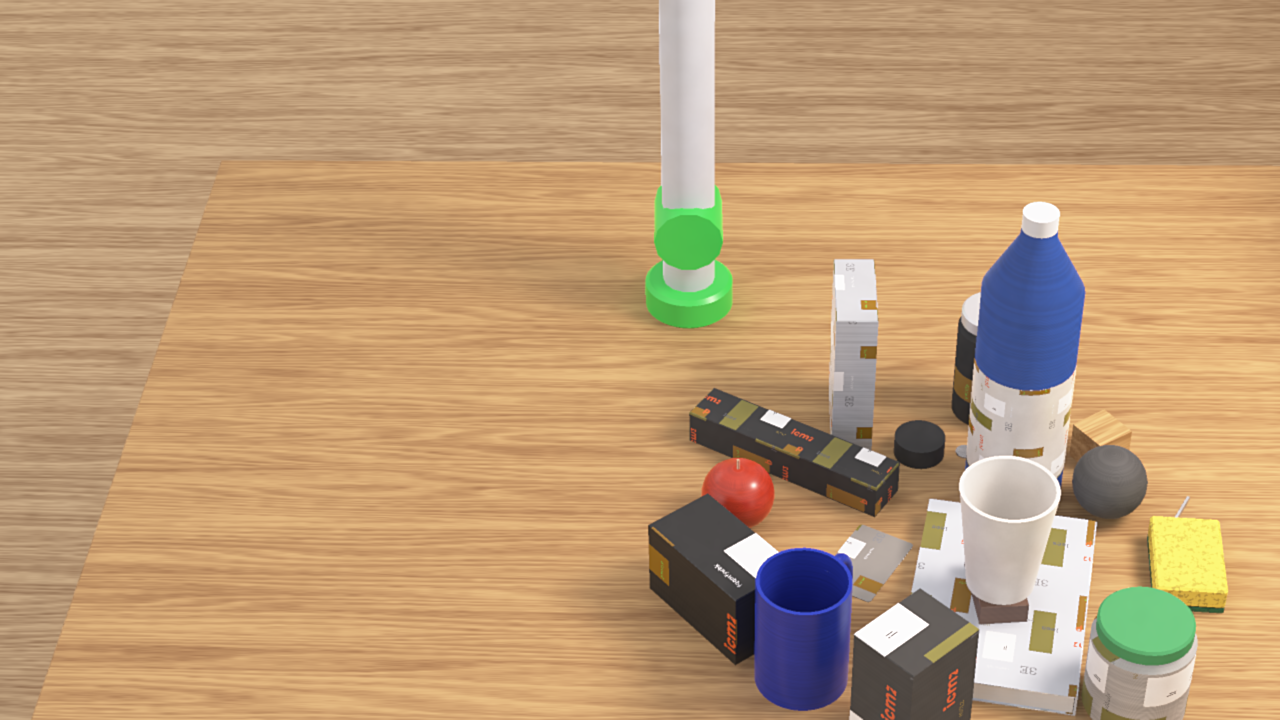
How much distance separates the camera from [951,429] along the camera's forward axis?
215.0cm

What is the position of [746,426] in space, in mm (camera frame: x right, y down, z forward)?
(99, 62, 2104)

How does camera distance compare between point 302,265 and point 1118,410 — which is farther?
point 302,265

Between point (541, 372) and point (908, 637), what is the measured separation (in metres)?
0.600

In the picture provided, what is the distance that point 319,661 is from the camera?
6.329 feet

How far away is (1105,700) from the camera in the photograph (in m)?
1.824

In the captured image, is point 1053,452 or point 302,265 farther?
point 302,265

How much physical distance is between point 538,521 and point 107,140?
7.045 feet

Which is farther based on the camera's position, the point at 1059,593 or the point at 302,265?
the point at 302,265

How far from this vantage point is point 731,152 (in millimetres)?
3891

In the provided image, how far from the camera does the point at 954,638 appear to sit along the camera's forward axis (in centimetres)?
175.6

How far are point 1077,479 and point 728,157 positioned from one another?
1.923 meters

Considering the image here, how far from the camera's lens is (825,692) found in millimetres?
1865

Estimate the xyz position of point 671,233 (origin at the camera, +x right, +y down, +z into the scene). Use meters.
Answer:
(0.031, -0.124, 2.215)

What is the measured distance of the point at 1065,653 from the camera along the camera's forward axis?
74.31 inches

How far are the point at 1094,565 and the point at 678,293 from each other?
0.517m

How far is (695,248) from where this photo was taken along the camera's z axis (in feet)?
7.303

